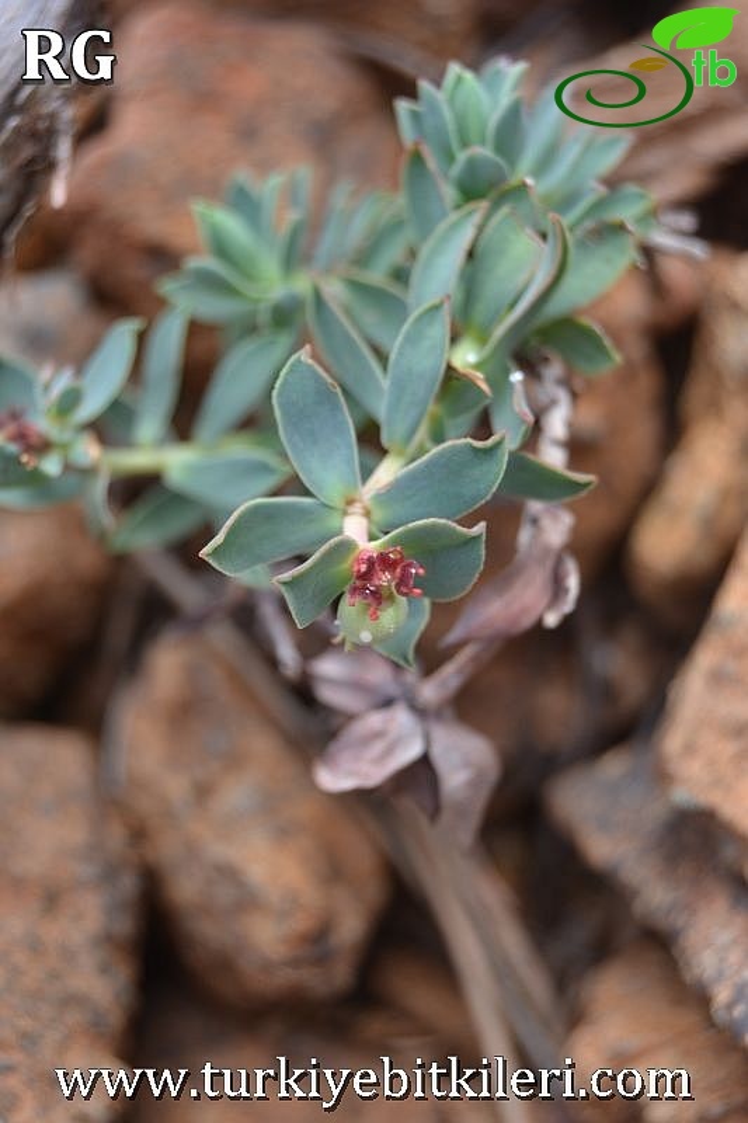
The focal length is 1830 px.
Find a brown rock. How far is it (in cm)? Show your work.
Location: (242, 837)
Endpoints: (152, 649), (323, 997)
Apparent size = √((323 − 152)² + (997 − 649)²) = 388 px
Physical size ≈ 3.8 cm
Distance = focal length × physical size ÷ apparent size = 1830 × 3.8 ÷ 388 = 17.9 cm
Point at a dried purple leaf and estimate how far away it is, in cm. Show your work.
Location: (518, 584)
Endpoints: (448, 645), (570, 514)
Apparent size = √((570 − 448)² + (645 − 514)²) = 179 px
Physical size ≈ 1.5 cm
Distance = focal length × physical size ÷ apparent size = 1830 × 1.5 ÷ 179 = 15.3 cm
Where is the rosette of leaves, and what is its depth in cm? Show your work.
Location: (514, 232)
Endpoints: (491, 63), (522, 440)
Apparent size = √((522 − 491)² + (440 − 63)²) = 378 px
Physical size ≈ 3.2 cm
Distance = focal length × physical size ÷ apparent size = 1830 × 3.2 ÷ 378 = 15.5 cm
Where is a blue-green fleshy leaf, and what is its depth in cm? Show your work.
Location: (317, 431)
Endpoints: (292, 355), (343, 506)
Apparent size = √((343 − 292)² + (506 − 355)²) = 159 px
Physical size ≈ 1.2 cm
Distance = focal length × physical size ÷ apparent size = 1830 × 1.2 ÷ 159 = 13.8 cm
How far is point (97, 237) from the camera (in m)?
0.192
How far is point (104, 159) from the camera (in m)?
0.193
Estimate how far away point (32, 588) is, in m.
0.189
